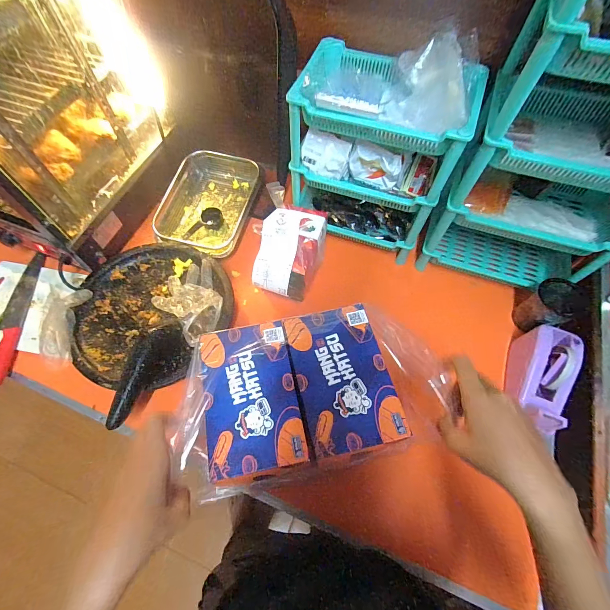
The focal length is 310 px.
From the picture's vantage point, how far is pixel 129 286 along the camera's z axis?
2.282 ft

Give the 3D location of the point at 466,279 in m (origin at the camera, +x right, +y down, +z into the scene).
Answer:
(0.380, -0.059, 0.765)

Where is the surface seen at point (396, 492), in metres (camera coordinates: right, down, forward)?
(0.167, 0.350, 0.578)

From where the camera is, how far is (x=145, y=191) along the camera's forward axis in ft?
2.588

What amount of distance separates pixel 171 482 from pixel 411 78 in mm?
726

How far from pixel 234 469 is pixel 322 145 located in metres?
0.590

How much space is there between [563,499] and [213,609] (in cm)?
45.6

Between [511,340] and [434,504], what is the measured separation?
384mm

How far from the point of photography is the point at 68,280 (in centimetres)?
71.0

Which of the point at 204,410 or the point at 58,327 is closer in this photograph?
the point at 204,410

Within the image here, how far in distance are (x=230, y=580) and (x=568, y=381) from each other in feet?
2.146

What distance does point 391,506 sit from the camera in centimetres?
57.2

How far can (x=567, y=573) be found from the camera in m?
0.276

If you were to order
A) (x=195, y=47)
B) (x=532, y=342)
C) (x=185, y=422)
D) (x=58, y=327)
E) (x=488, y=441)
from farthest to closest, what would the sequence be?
(x=195, y=47), (x=532, y=342), (x=58, y=327), (x=185, y=422), (x=488, y=441)

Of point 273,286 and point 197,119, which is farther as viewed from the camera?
point 197,119

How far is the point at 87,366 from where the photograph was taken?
0.575m

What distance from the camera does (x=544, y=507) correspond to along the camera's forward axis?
281mm

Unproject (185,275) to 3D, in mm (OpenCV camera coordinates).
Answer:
(-274, -65, 697)

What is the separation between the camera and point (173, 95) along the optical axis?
0.788 m

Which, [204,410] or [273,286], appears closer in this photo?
[204,410]

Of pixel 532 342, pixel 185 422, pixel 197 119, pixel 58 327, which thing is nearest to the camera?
pixel 185 422

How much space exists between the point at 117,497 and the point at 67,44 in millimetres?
705

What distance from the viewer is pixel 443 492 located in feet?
1.833
